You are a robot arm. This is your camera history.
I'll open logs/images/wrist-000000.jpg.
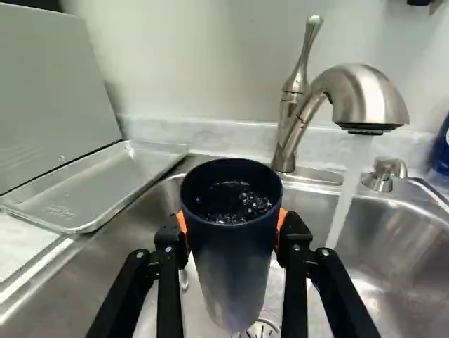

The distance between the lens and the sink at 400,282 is 31.3 cm.
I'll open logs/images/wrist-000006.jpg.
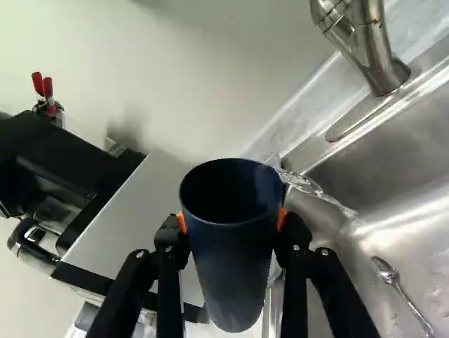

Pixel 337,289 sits 9.5 cm from the camera.
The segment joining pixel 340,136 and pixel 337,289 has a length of 31.3 cm.
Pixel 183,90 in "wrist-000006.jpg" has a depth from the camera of 45.8 cm.
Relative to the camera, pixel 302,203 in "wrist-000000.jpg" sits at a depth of 35.7 cm.
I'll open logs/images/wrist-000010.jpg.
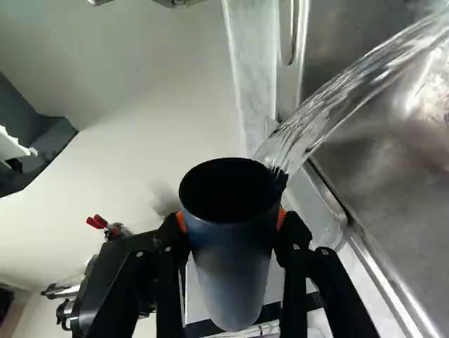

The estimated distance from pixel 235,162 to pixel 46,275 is 152.8 cm.
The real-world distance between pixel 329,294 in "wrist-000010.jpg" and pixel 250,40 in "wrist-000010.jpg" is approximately 42.8 cm.
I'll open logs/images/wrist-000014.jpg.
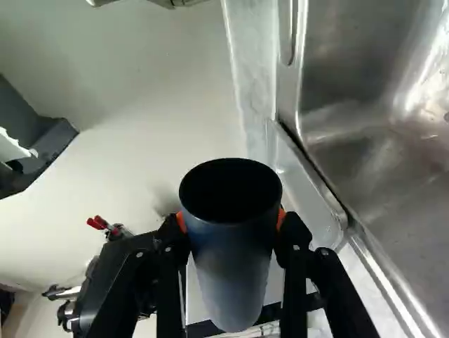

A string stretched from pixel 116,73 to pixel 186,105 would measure 16.2 cm.
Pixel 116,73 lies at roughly 37.0 cm from the camera.
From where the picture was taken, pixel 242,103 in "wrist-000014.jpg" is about 43.6 cm away.
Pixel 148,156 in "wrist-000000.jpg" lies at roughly 48.3 cm from the camera.
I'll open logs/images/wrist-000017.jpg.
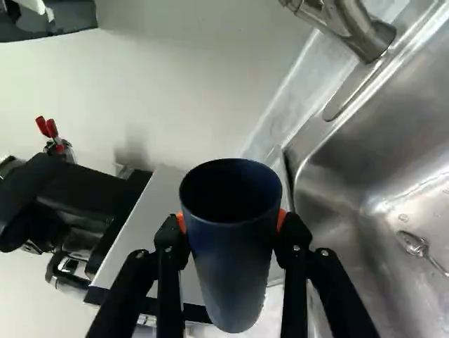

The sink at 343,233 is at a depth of 34.3 cm.
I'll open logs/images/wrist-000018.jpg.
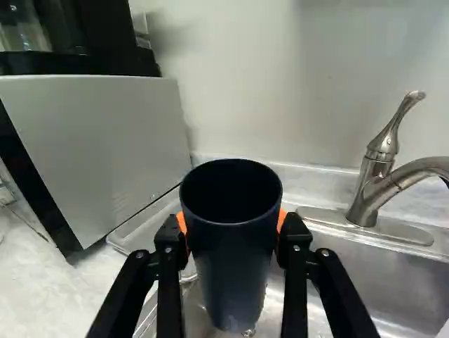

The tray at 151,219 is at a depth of 43.8 cm.
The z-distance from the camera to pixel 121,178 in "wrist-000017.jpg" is 49.9 cm.
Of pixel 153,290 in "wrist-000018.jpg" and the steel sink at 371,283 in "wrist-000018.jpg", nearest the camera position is pixel 153,290 in "wrist-000018.jpg".
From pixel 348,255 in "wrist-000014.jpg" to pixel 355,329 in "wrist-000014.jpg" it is 23.7 cm.
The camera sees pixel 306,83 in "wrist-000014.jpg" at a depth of 29.6 cm.
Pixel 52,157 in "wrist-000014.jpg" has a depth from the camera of 34.6 cm.
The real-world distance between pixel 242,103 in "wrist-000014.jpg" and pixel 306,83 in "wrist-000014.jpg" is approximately 17.7 cm.
